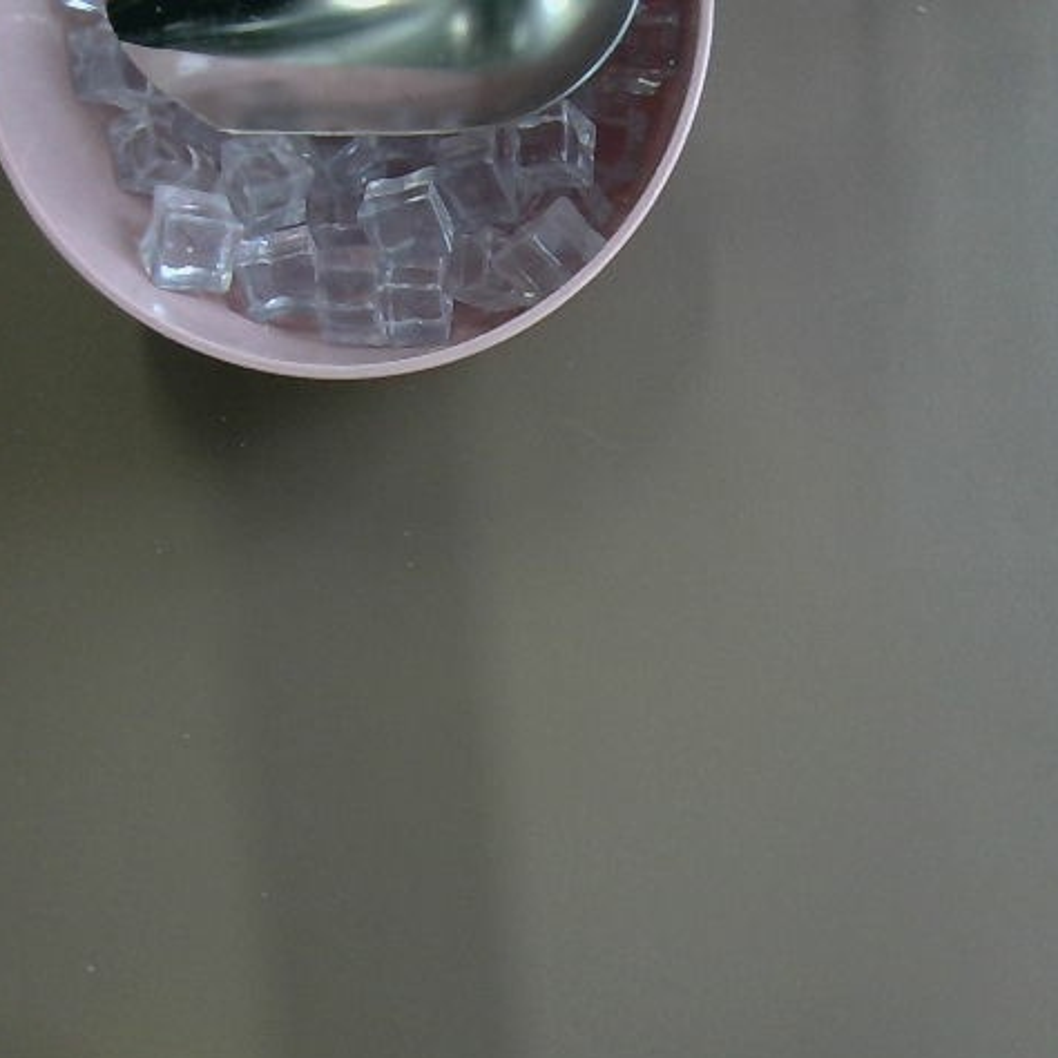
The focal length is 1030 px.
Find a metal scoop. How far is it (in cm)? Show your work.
Position in the image: (253, 65)
Edges: (141, 66), (594, 66)
Apparent span = 594 - 141 = 453 px
Real span ~ 13.0 cm
Depth = focal length * real span / apparent span = 1030 * 13.0 / 453 = 29.6 cm
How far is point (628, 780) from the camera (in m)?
0.381
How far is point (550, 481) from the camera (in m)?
0.376
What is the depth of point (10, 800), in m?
0.384
